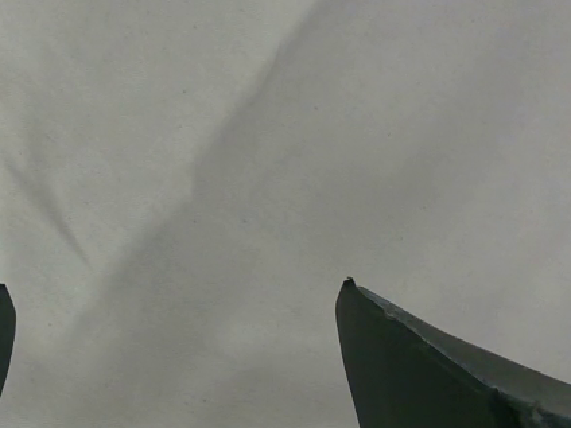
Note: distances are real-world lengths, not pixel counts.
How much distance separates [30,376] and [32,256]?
4.6 centimetres

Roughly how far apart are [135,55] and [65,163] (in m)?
0.045

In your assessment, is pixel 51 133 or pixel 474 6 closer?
pixel 51 133

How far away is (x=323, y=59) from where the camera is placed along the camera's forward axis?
0.219 m

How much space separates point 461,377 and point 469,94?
0.549 feet

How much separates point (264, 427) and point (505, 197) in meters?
0.133

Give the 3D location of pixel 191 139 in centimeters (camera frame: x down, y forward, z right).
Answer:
(-2.7, 20.9, -3.4)

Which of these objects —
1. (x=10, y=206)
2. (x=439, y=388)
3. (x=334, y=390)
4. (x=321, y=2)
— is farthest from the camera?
(x=334, y=390)

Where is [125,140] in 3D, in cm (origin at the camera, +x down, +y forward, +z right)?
(-2.6, 20.2, -5.7)

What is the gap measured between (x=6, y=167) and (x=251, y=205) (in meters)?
0.089

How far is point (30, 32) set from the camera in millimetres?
187

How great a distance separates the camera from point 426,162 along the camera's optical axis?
0.777 ft

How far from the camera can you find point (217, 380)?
0.225m

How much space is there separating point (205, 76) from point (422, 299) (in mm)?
123

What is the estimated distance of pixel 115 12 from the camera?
194 millimetres

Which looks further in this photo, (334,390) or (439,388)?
(334,390)

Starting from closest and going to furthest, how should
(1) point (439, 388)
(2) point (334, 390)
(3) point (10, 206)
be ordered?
(1) point (439, 388)
(3) point (10, 206)
(2) point (334, 390)

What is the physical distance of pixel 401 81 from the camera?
229 mm

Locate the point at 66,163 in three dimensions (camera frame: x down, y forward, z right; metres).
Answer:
(-0.018, 0.197, -0.077)

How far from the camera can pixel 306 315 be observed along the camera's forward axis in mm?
232

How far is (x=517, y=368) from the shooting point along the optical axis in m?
0.100

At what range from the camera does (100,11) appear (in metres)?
0.193
